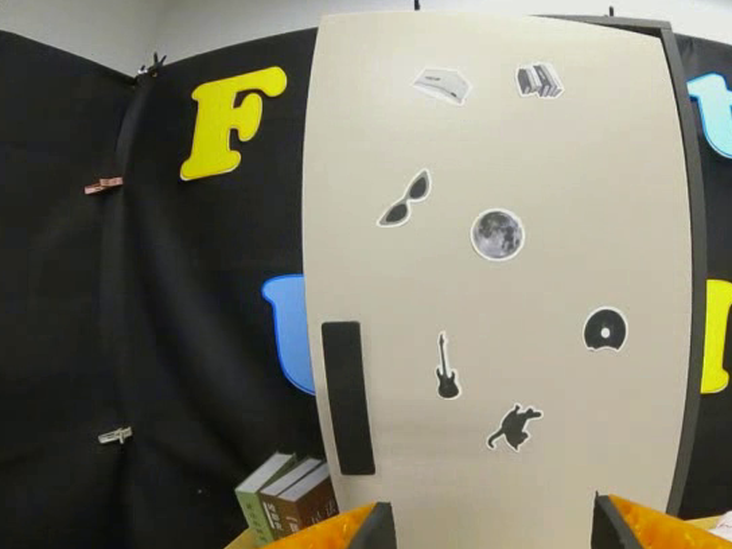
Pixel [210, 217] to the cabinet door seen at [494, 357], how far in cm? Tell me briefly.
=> Around 75.7 centimeters.
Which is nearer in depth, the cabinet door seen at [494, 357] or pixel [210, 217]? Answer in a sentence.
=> That would be the cabinet door seen at [494, 357].
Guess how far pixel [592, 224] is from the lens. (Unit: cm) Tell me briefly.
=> 31.7 centimeters from the camera.
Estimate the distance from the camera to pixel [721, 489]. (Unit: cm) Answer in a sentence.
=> It's about 71.3 centimeters away.
